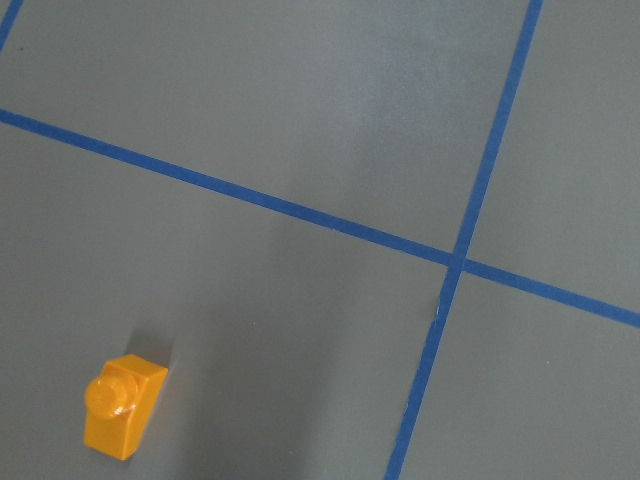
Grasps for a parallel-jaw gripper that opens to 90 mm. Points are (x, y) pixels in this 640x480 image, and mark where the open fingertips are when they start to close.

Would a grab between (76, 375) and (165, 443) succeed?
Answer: Yes

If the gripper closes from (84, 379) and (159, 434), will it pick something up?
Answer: Yes

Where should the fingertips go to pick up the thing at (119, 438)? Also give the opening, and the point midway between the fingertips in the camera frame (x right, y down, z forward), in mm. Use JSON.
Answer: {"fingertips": [[83, 394], [154, 423]], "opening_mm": 53, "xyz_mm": [-138, 116, 315]}

